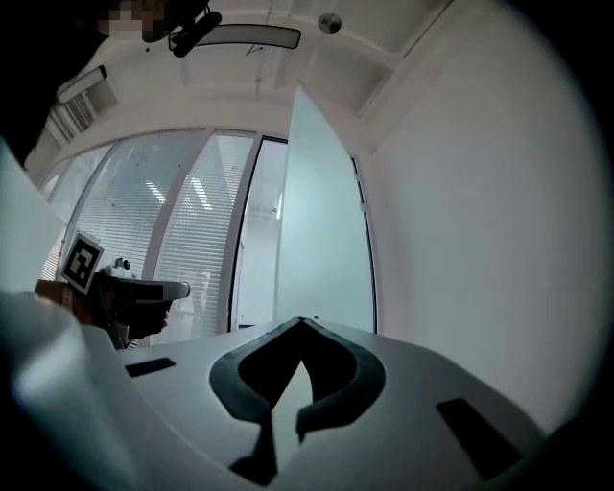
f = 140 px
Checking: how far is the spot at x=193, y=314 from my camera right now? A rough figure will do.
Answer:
58 centimeters
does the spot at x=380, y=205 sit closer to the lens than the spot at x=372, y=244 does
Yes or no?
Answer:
no
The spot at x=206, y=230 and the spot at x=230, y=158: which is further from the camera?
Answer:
the spot at x=230, y=158
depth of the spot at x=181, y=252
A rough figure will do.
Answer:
64 centimeters
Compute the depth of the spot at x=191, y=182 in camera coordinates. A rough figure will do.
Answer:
75 centimeters
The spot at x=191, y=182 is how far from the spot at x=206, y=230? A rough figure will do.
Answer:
38 centimeters
